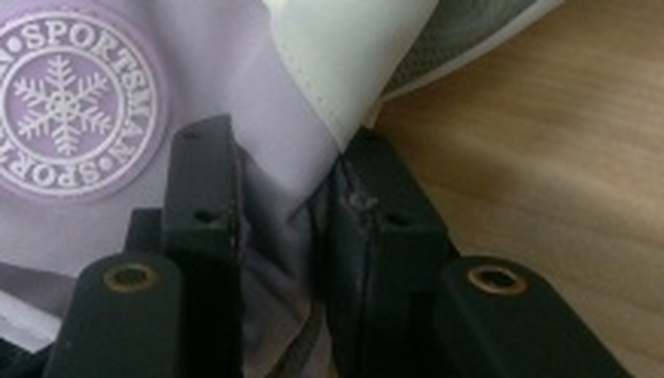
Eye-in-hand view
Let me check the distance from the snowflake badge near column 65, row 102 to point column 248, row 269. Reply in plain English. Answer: Just about 0.03 m.
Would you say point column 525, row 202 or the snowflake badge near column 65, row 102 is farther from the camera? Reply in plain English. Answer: Farther: point column 525, row 202
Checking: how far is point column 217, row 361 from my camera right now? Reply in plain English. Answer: Roughly 0.08 m from the viewpoint.
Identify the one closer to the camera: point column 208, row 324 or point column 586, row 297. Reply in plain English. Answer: That would be point column 208, row 324.
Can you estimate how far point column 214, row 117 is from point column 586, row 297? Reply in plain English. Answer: Best guess: 0.08 m.
